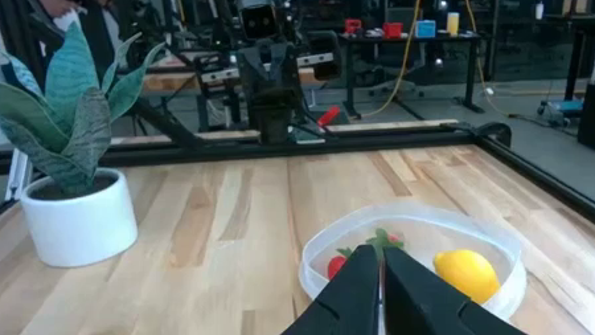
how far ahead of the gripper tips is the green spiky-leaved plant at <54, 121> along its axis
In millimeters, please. The axial distance from the jaws to the green spiky-leaved plant at <54, 121> is 320 mm.
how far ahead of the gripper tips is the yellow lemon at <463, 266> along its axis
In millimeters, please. The axial distance from the jaws to the yellow lemon at <463, 266> is 215 mm.
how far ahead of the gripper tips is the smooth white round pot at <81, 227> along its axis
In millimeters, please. The axial distance from the jaws to the smooth white round pot at <81, 227> is 289 mm.
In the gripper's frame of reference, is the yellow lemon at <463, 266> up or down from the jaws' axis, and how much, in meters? The up/down move of the end effector in its own frame that lines it up with the yellow lemon at <463, 266> is 0.128 m down.
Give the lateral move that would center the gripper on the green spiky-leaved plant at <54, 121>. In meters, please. To line the gripper up with the green spiky-leaved plant at <54, 121>, it needs to move 0.301 m to the left.
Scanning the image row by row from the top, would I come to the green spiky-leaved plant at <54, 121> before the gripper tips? Yes.
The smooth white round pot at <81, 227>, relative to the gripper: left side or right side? Compared with the jaws, the smooth white round pot at <81, 227> is off to the left.
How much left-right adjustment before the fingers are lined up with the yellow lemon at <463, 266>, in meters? The lateral shift required before the jaws line up with the yellow lemon at <463, 266> is 0.083 m to the right.
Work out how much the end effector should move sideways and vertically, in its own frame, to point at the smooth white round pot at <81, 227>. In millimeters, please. The alignment correction needed for the smooth white round pot at <81, 227> in the end effector's frame is 278 mm to the left and 127 mm down.
